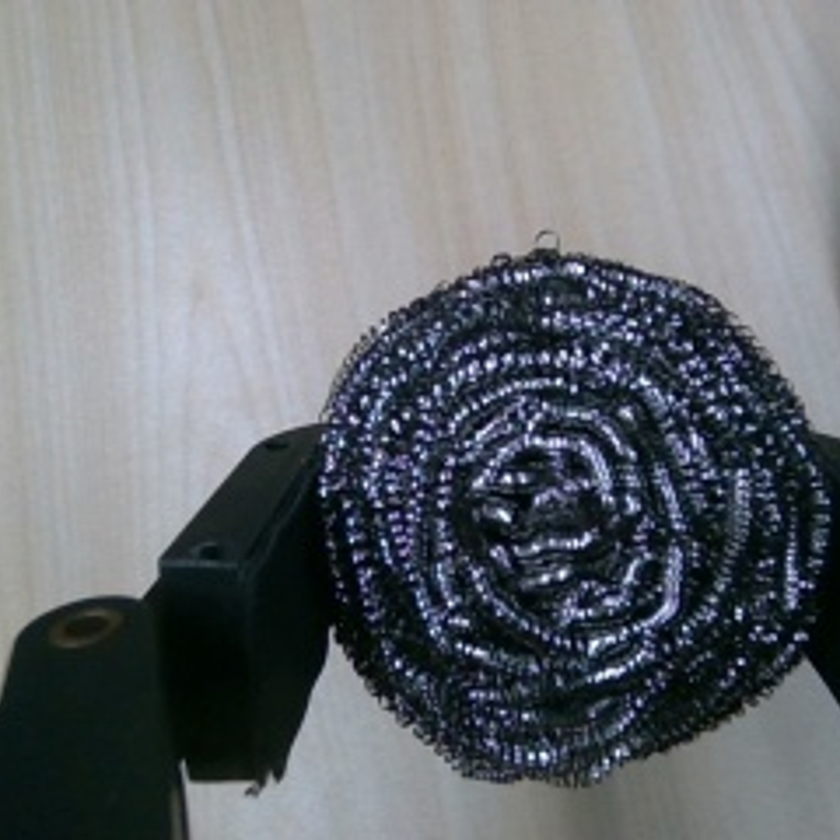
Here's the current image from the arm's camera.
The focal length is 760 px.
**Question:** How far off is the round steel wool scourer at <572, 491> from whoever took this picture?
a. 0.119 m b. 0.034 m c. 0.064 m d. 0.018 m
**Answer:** c.

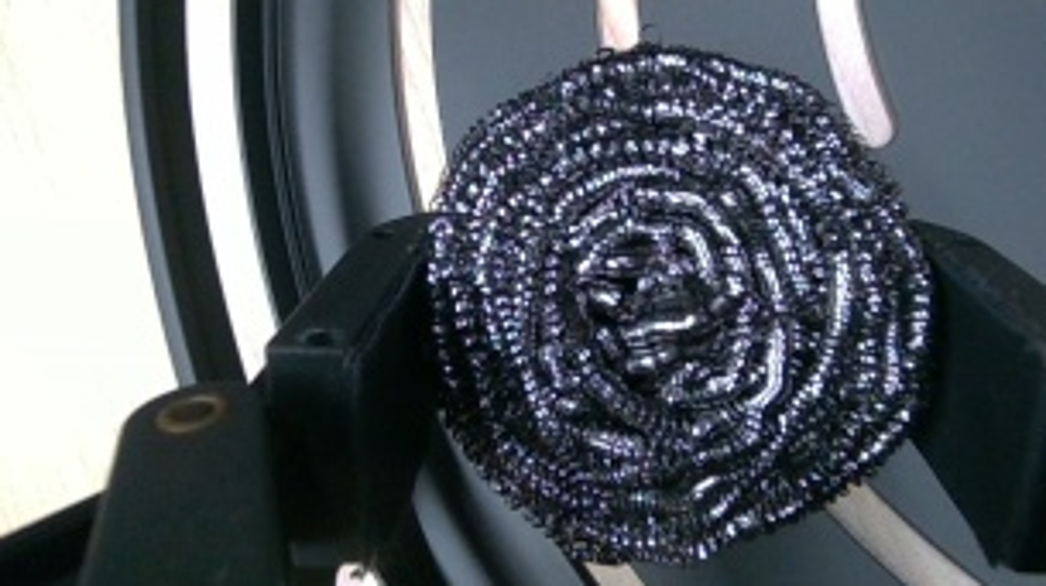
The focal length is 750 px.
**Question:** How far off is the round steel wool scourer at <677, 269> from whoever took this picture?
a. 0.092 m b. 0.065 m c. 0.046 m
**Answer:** b.

